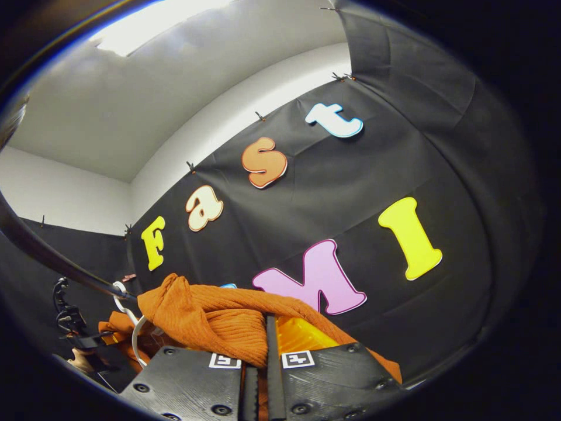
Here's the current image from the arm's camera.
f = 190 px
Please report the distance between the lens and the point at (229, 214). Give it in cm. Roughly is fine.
approx. 80 cm
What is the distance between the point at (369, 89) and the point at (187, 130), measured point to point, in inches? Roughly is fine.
approx. 73 in
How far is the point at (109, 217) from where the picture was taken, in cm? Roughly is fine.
approx. 140 cm
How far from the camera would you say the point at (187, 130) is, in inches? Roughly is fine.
approx. 69 in
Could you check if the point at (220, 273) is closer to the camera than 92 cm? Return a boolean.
true
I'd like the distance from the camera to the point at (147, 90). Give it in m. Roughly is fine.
approx. 1.19 m
